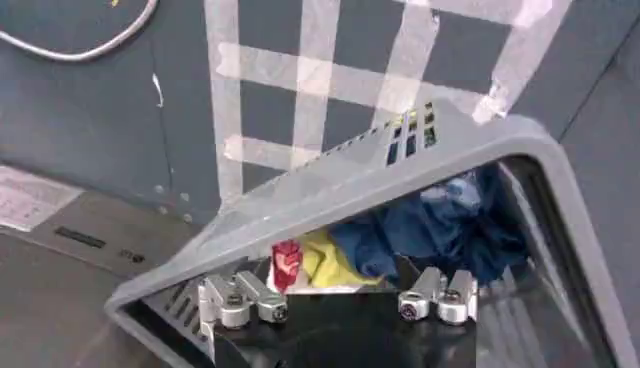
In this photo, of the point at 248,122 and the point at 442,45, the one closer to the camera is the point at 442,45.
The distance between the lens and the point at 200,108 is 33.5 cm.
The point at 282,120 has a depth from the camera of 32.8 cm.
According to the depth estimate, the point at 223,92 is 32.2 cm from the camera.
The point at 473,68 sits 27.5 cm from the camera.
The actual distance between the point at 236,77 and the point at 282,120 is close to 5.9 cm.
